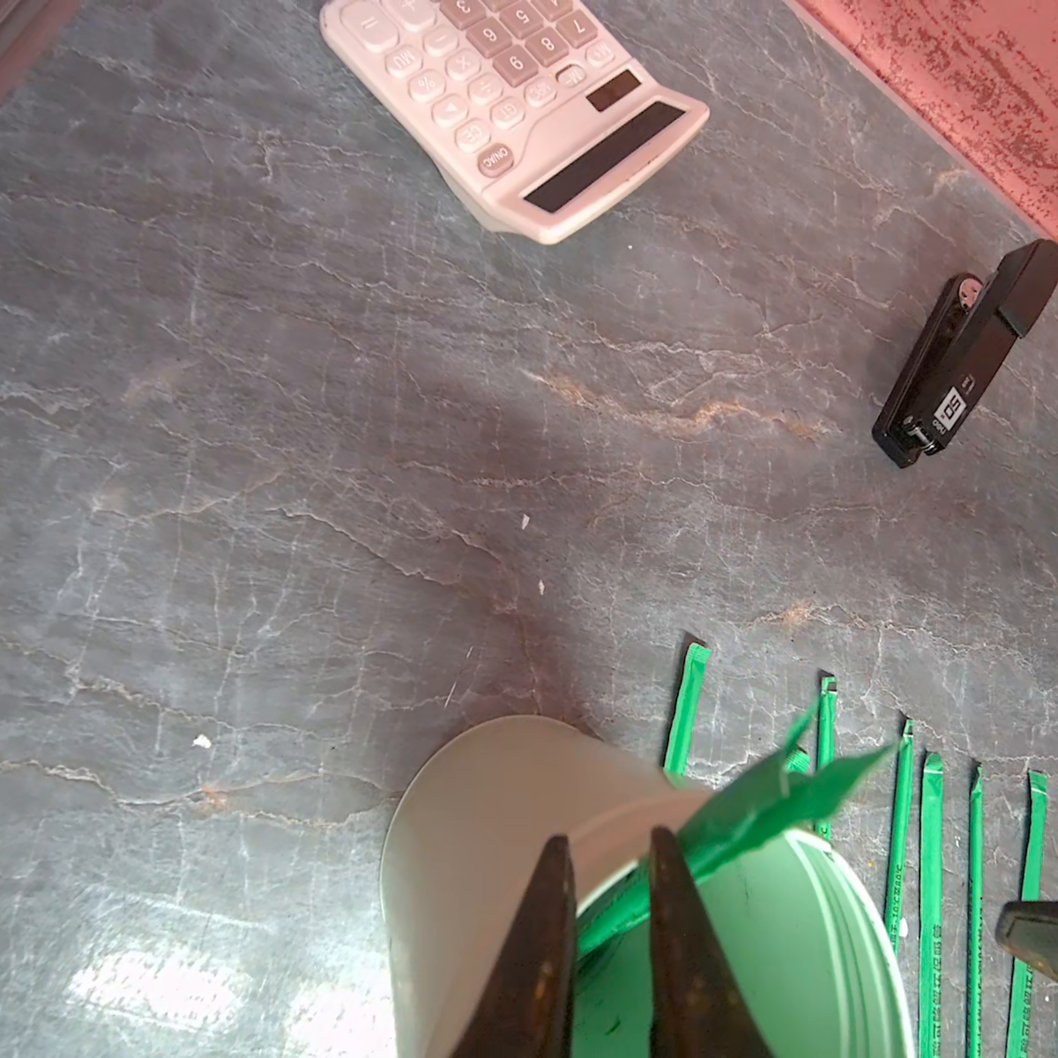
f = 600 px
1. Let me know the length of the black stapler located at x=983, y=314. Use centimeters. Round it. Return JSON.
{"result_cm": 15}
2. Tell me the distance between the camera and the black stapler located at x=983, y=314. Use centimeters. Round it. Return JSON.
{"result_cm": 35}
